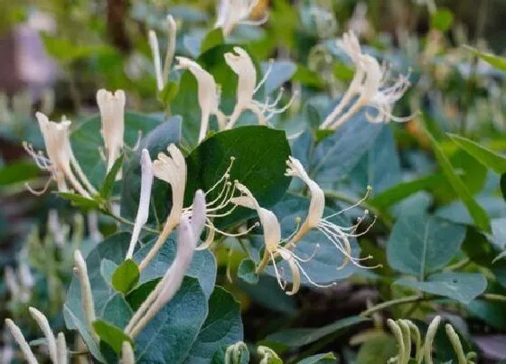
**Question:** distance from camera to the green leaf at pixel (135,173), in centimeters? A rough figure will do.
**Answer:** 37 cm

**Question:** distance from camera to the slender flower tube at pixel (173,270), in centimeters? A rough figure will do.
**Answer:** 29 cm

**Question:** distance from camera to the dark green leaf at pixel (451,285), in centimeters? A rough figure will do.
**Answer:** 37 cm

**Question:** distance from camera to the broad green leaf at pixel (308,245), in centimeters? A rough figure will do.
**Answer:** 37 cm

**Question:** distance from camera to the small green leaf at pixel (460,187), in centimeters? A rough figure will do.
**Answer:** 40 cm

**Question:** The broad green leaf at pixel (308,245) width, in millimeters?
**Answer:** 30 mm

